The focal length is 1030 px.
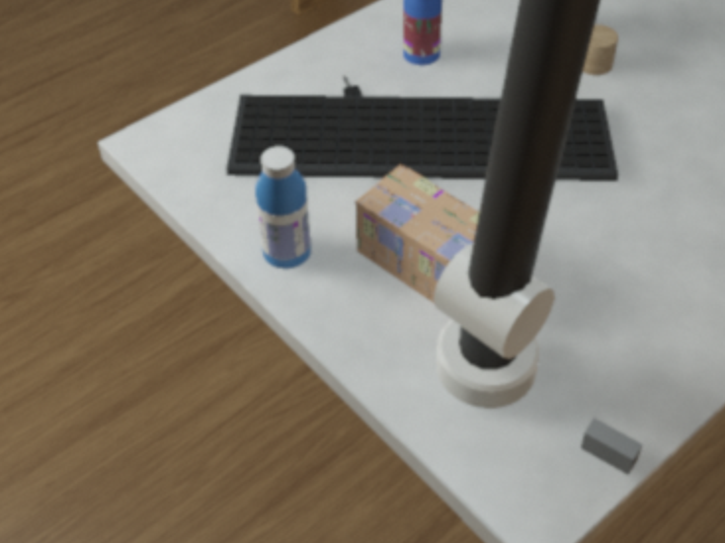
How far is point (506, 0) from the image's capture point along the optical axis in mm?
1366

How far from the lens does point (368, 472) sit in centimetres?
193.3

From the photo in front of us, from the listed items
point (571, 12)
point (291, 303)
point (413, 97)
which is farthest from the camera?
point (413, 97)

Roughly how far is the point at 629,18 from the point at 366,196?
536 millimetres

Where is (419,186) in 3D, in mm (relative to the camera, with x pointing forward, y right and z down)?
(1029, 57, -85)

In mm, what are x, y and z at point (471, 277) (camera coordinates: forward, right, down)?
(869, 91, 5)

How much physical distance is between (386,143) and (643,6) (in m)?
0.45

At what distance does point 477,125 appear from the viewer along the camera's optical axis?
3.860ft

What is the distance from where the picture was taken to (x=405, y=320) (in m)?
1.02

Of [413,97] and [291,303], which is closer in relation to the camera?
[291,303]

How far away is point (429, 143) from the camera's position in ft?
3.80

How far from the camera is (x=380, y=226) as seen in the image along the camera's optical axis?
3.324 ft

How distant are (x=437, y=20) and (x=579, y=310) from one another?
0.42 m

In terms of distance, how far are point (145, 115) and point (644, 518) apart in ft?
5.01

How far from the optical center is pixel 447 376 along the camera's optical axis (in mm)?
942

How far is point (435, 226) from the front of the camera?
39.12 inches

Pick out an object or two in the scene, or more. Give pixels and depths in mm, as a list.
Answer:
- block (611,447): 891 mm
- box (411,230): 991 mm
- bottle (421,18): 1222 mm
